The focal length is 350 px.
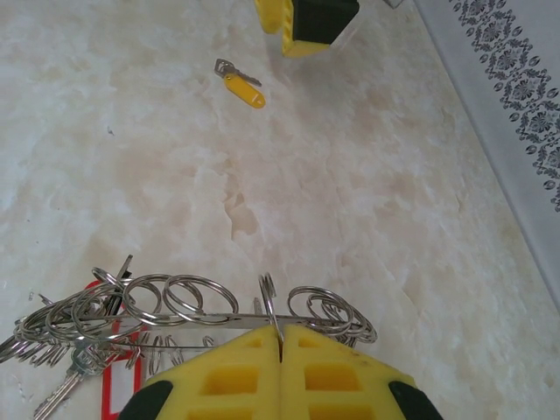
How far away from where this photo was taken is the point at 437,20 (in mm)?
649

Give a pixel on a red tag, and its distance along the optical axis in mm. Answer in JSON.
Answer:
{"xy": [118, 385], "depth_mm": 214}

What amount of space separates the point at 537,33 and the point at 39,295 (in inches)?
27.14

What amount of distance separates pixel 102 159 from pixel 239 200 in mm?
114

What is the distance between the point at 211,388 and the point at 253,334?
0.056ft

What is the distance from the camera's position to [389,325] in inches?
12.85

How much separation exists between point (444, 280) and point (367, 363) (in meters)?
0.357

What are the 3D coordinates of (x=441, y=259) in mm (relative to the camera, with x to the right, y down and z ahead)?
(186, 53, 395)

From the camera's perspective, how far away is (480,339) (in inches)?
14.62

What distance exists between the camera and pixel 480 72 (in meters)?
0.581

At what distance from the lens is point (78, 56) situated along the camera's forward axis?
0.294m

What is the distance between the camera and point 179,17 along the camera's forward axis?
365 millimetres

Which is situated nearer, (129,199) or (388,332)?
(129,199)

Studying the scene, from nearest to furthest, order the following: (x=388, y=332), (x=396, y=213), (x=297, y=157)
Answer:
(x=388, y=332), (x=297, y=157), (x=396, y=213)

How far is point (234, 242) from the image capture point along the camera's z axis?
29.0 centimetres

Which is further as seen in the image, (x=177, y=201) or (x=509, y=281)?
(x=509, y=281)

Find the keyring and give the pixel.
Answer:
[197, 321]

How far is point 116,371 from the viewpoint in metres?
0.215

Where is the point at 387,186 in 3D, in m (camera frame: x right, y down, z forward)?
(0.125, -0.031, 0.402)
